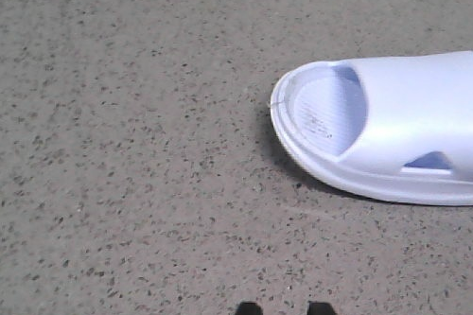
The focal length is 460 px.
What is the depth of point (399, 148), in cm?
25.1
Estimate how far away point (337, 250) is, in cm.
25.2
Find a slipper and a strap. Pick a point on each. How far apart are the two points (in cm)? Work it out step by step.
Slipper: pixel (410, 130), depth: about 25.2 cm
Strap: pixel (430, 103), depth: about 25.9 cm
Offset in the image plane: about 2.1 cm
Depth offset = 25.9 - 25.2 = 0.7 cm
Straight-line distance = sqrt(offset in the image plane^2 + depth offset^2) = sqrt(2.1^2 + 0.7^2) = 2.2 cm
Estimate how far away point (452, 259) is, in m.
0.271
